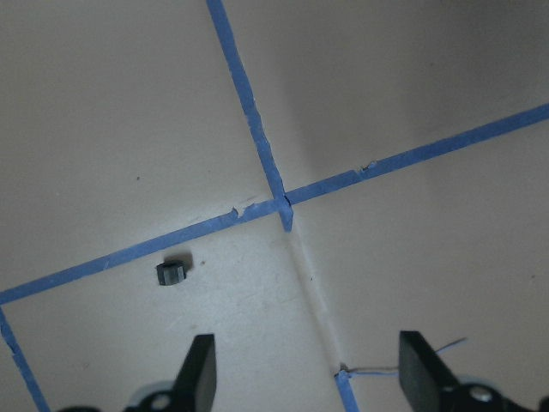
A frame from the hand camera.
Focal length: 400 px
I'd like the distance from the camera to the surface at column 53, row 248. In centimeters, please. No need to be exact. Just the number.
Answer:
30
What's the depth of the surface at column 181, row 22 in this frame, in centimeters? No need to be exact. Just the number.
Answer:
26
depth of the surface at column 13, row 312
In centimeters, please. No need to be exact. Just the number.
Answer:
31
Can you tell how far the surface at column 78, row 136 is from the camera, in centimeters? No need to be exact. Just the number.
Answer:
28
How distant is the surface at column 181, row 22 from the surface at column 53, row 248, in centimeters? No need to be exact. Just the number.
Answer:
19
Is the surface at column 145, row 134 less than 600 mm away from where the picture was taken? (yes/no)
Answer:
Yes
